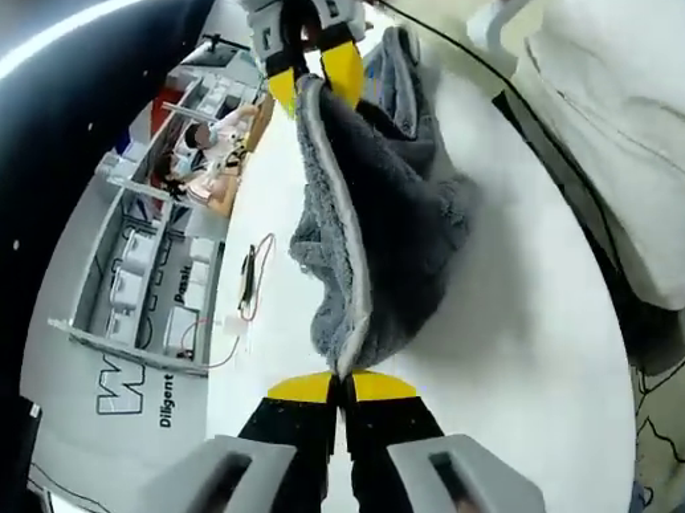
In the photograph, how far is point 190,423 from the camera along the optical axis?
1.961 meters

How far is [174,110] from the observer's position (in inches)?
109.14

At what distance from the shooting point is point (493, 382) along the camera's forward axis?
0.458ft

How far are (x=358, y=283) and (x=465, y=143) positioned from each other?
171 millimetres

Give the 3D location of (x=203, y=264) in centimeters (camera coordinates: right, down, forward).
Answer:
(-131.7, 8.1, 243.3)

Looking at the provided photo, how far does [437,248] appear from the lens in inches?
7.64

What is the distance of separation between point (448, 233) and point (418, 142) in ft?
0.314

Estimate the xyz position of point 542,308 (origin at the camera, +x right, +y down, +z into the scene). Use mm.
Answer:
(113, 30, 127)

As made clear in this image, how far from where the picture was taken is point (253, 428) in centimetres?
6.7

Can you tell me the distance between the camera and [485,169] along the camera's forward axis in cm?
18.3

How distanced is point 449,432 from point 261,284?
0.508 meters

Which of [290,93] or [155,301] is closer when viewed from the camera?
[290,93]

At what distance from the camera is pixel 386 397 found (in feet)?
0.278

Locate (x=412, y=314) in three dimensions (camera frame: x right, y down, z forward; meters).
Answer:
(0.054, 0.045, 0.207)

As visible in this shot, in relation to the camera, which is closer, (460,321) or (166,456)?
(460,321)

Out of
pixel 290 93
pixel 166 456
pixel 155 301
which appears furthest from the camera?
pixel 155 301

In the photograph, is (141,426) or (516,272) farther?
(141,426)

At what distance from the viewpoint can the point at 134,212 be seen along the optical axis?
243.2 centimetres

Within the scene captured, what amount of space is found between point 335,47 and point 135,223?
3162mm

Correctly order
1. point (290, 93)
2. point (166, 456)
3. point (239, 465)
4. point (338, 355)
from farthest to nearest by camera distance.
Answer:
1. point (166, 456)
2. point (290, 93)
3. point (338, 355)
4. point (239, 465)

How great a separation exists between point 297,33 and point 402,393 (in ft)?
0.780

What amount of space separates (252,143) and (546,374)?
5.154ft

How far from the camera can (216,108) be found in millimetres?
3184
